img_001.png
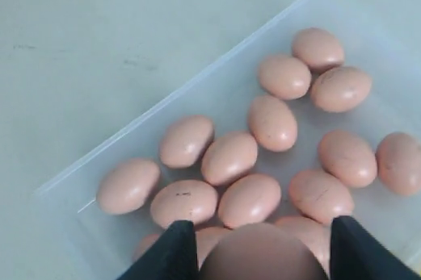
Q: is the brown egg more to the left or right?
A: left
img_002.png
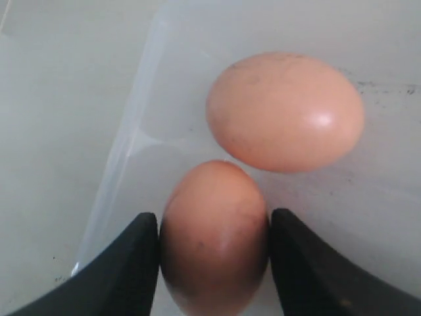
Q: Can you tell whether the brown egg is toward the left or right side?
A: right
